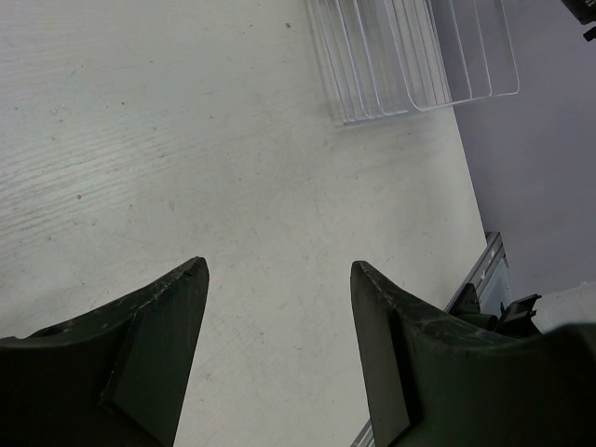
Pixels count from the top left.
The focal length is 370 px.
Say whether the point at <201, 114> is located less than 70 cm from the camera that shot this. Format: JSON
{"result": true}
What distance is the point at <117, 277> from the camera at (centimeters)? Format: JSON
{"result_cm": 27.2}
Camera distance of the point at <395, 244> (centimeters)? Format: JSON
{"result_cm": 53.1}
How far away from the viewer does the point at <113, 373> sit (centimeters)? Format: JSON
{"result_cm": 7.4}
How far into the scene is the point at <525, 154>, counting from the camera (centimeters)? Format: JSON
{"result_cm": 70.4}
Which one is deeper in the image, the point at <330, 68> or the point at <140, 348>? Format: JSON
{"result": "point at <330, 68>"}
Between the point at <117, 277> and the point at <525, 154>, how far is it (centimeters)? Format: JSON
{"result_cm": 75.0}
